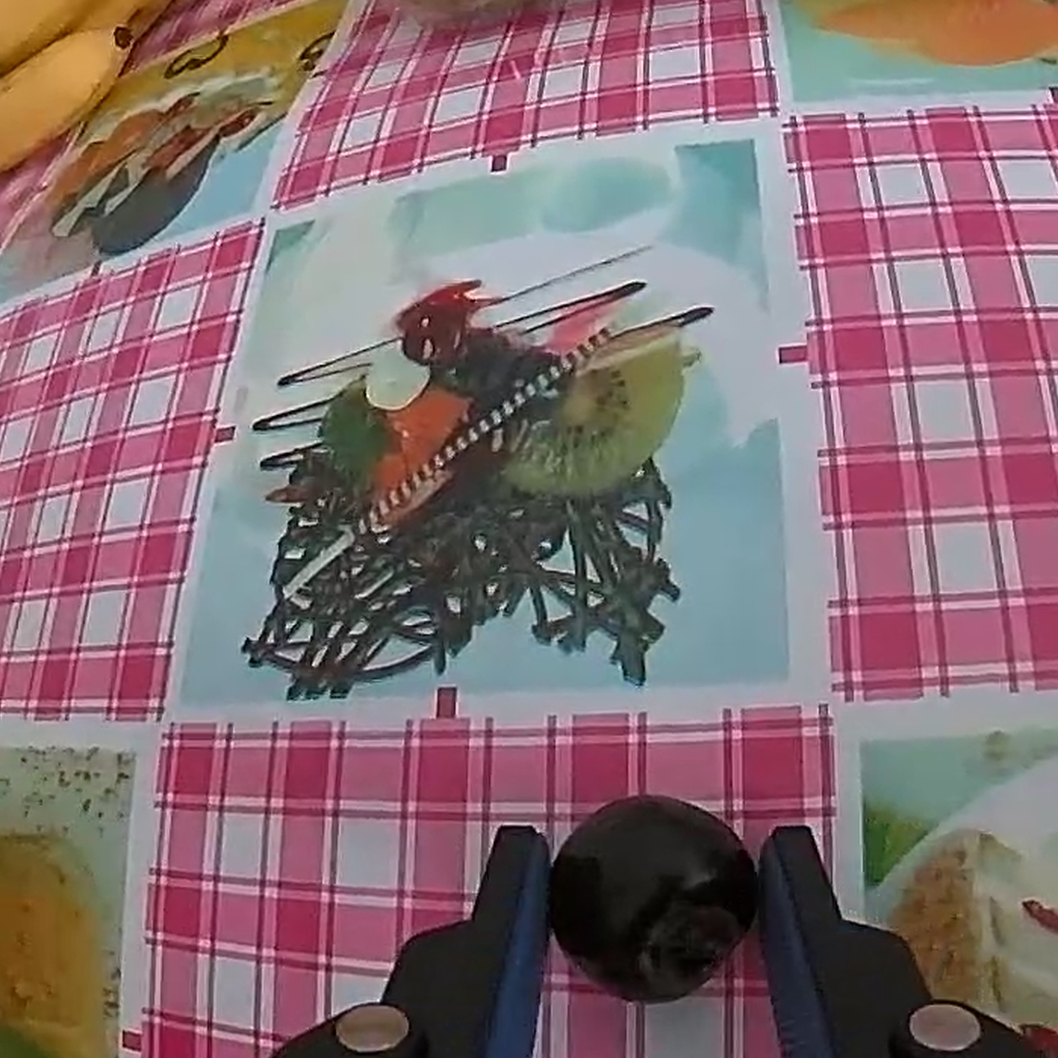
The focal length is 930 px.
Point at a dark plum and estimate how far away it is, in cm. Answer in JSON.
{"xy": [654, 914], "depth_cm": 11.0}
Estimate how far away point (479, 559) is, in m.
0.15
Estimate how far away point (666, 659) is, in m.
0.14
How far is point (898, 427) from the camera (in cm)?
14.6
